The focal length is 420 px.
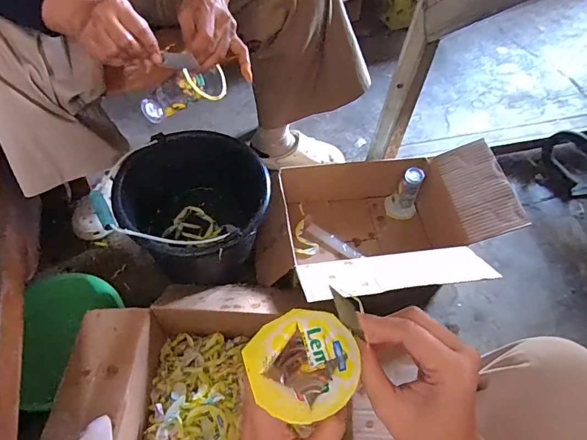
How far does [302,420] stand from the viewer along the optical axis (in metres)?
0.257

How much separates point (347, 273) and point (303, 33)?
41.5 cm

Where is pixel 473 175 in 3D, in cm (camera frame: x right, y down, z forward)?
(36.4, -9.0, 84.7)

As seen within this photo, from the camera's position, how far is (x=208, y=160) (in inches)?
35.07

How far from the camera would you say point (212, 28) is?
531mm

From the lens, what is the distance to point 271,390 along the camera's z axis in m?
0.270

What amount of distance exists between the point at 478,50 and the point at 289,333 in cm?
136.1

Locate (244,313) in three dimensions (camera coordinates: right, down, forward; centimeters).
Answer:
(-8.1, 15.6, 69.7)

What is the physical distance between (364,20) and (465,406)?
1.409 m

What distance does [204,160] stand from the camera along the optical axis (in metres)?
0.888

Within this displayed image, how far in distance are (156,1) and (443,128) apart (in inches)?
30.79

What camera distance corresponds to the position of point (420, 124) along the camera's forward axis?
1.164 metres

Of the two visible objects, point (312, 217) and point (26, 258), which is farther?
point (312, 217)

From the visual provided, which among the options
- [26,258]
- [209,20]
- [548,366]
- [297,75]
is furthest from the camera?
[297,75]

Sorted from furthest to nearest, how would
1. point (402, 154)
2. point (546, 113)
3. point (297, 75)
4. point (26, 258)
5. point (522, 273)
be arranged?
point (546, 113), point (402, 154), point (522, 273), point (297, 75), point (26, 258)

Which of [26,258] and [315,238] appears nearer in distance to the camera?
[26,258]

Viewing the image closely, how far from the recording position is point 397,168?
933 mm

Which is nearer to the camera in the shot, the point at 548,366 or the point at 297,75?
the point at 548,366

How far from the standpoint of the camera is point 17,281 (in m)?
0.598

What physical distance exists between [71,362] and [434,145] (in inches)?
35.71

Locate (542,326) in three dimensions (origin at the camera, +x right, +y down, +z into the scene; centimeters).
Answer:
(49.6, 21.3, 83.4)

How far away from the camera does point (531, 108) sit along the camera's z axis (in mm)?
1202

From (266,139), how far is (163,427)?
0.613 m
